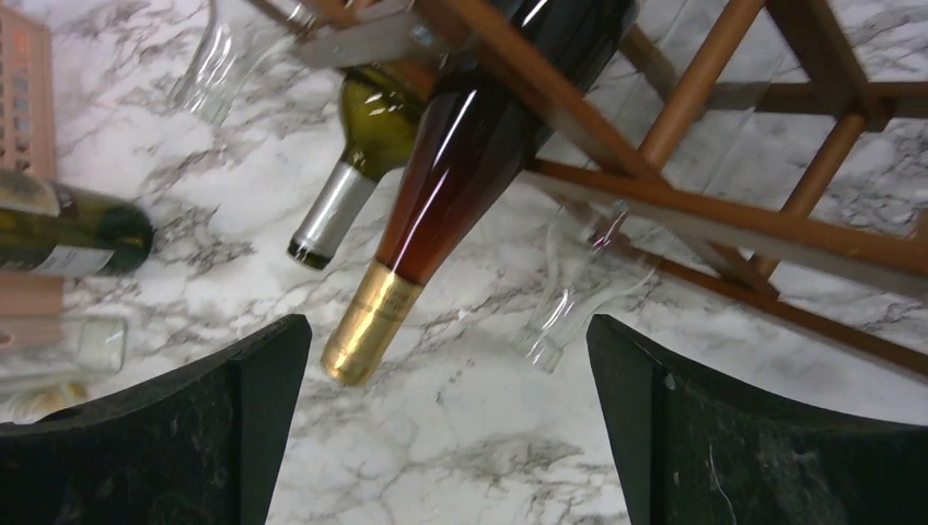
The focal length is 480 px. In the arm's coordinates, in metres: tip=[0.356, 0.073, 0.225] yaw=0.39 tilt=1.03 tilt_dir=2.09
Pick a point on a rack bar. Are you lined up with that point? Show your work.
Rack bar: pixel (833, 153)
Going straight down, the gripper lands at: (520, 330)
Error right in the image ≈ 0.166 m
Error up in the image ≈ 0.082 m
Image right, in the arm's axes = (cos(yaw), sin(yaw)) = (cos(0.39), sin(0.39)) = (0.925, 0.380)
Image up, in the arm's axes = (-sin(yaw), cos(yaw)) = (-0.380, 0.925)
Move = error right × image right + error up × image up = 0.166 × (0.925, 0.380) + 0.082 × (-0.380, 0.925) = (0.122, 0.139) m
Target = tip + move = (0.356, 0.073) + (0.122, 0.139) = (0.478, 0.212) m
Length of the move = √(0.122² + 0.139²) = 0.185 m
Lined up (within 0.02 m)? 0.185 ≥ 0.02, so no
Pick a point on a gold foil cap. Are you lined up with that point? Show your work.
Gold foil cap: pixel (387, 294)
Going straight down, the gripper lands at: (520, 330)
Error right in the image ≈ -0.047 m
Error up in the image ≈ 0.016 m
Image right, in the arm's axes = (cos(yaw), sin(yaw)) = (cos(0.39), sin(0.39)) = (0.925, 0.380)
Image up, in the arm's axes = (-sin(yaw), cos(yaw)) = (-0.380, 0.925)
Move = error right × image right + error up × image up = -0.047 × (0.925, 0.380) + 0.016 × (-0.380, 0.925) = (-0.050, -0.003) m
Target = tip + move = (0.356, 0.073) + (-0.050, -0.003) = (0.306, 0.070) m
Length of the move = √((-0.050)² + (-0.003)²) = 0.050 m
Lined up (within 0.02 m)? 0.050 ≥ 0.02, so no
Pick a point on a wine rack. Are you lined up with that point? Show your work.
Wine rack: pixel (387, 30)
Going straight down, the gripper lands at: (520, 330)
Error right in the image ≈ -0.026 m
Error up in the image ≈ 0.111 m
Image right, in the arm's axes = (cos(yaw), sin(yaw)) = (cos(0.39), sin(0.39)) = (0.925, 0.380)
Image up, in the arm's axes = (-sin(yaw), cos(yaw)) = (-0.380, 0.925)
Move = error right × image right + error up × image up = -0.026 × (0.925, 0.380) + 0.111 × (-0.380, 0.925) = (-0.066, 0.093) m
Target = tip + move = (0.356, 0.073) + (-0.066, 0.093) = (0.290, 0.166) m
Length of the move = √((-0.066)² + 0.093²) = 0.114 m
Lined up (within 0.02 m)? 0.114 ≥ 0.02, so no
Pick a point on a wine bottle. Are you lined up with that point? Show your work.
Wine bottle: pixel (76, 234)
Going straight down, the gripper lands at: (520, 330)
Error right in the image ≈ -0.328 m
Error up in the image ≈ 0.075 m
Image right, in the arm's axes = (cos(yaw), sin(yaw)) = (cos(0.39), sin(0.39)) = (0.925, 0.380)
Image up, in the arm's axes = (-sin(yaw), cos(yaw)) = (-0.380, 0.925)
Move = error right × image right + error up × image up = -0.328 × (0.925, 0.380) + 0.075 × (-0.380, 0.925) = (-0.332, -0.055) m
Target = tip + move = (0.356, 0.073) + (-0.332, -0.055) = (0.024, 0.018) m
Length of the move = √((-0.332)² + (-0.055)²) = 0.337 m
Lined up (within 0.02 m)? 0.337 ≥ 0.02, so no
